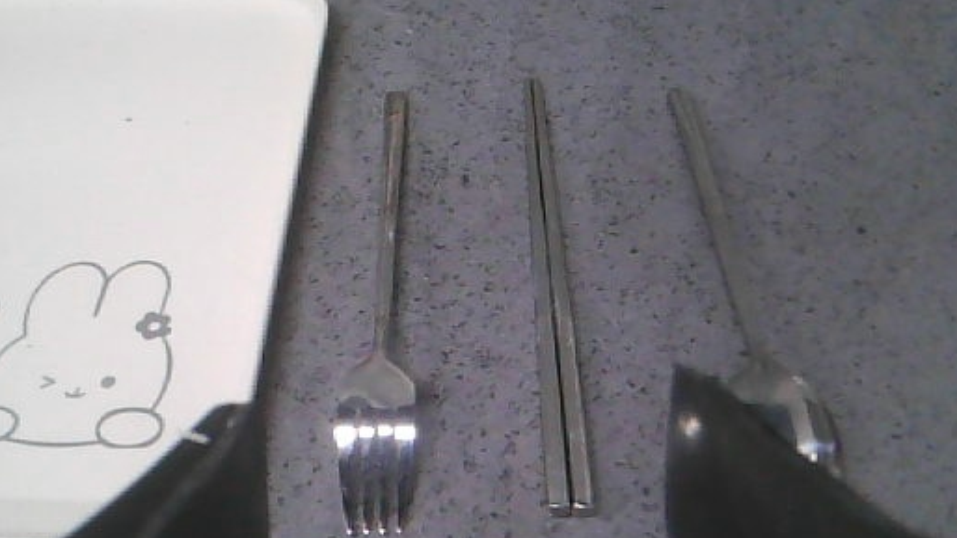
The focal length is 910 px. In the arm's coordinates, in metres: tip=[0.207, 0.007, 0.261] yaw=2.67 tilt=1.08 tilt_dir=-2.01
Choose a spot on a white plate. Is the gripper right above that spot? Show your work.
White plate: pixel (84, 131)
Going straight down, the gripper lands: below the image
Gap right in the image ≈ -0.164 m
Gap up in the image ≈ 0.220 m
Image right, in the arm's axes = (cos(yaw), sin(yaw)) = (cos(2.67), sin(2.67)) = (-0.891, 0.454)
Image up, in the arm's axes = (-sin(yaw), cos(yaw)) = (-0.454, -0.891)
Move = gap right · image right + gap up · image up = -0.164 · (-0.891, 0.454) + 0.220 · (-0.454, -0.891) = (0.046, -0.270) m
Target = tip + move = (0.207, 0.007) + (0.046, -0.270) = (0.253, -0.263) m
Distance to move = √(0.046² + (-0.270)²) = 0.274 m
Lined up (within 0.02 m)? 0.274 ≥ 0.02, so no
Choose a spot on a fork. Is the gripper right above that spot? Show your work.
Fork: pixel (375, 430)
Going straight down, the gripper lands: below the image
Gap right in the image ≈ -0.039 m
Gap up in the image ≈ 0.083 m
Image right, in the arm's axes = (cos(yaw), sin(yaw)) = (cos(2.67), sin(2.67)) = (-0.891, 0.454)
Image up, in the arm's axes = (-sin(yaw), cos(yaw)) = (-0.454, -0.891)
Move = gap right · image right + gap up · image up = -0.039 · (-0.891, 0.454) + 0.083 · (-0.454, -0.891) = (-0.003, -0.092) m
Target = tip + move = (0.207, 0.007) + (-0.003, -0.092) = (0.204, -0.085) m
Distance to move = √((-0.003)² + (-0.092)²) = 0.092 m
Lined up (within 0.02 m)? 0.092 ≥ 0.02, so no
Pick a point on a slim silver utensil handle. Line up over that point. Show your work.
Slim silver utensil handle: pixel (693, 133)
Going straight down, the gripper lands: below the image
Gap right in the image ≈ 0.080 m
Gap up in the image ≈ 0.210 m
Image right, in the arm's axes = (cos(yaw), sin(yaw)) = (cos(2.67), sin(2.67)) = (-0.891, 0.454)
Image up, in the arm's axes = (-sin(yaw), cos(yaw)) = (-0.454, -0.891)
Move = gap right · image right + gap up · image up = 0.080 · (-0.891, 0.454) + 0.210 · (-0.454, -0.891) = (-0.167, -0.151) m
Target = tip + move = (0.207, 0.007) + (-0.167, -0.151) = (0.040, -0.144) m
Distance to move = √((-0.167)² + (-0.151)²) = 0.225 m
Lined up already (within 0.02 m)? 0.225 ≥ 0.02, so no
